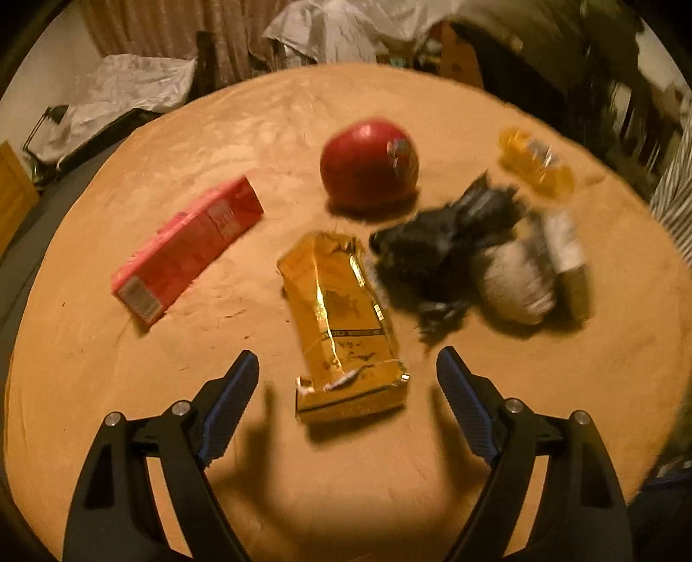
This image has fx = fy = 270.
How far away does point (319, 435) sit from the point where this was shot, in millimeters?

121 mm

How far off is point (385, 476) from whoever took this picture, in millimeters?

106 mm

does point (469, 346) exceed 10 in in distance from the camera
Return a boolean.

False

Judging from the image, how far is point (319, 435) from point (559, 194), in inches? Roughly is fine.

14 in

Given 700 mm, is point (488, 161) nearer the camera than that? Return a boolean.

True

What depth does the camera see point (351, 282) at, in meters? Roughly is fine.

0.13 m

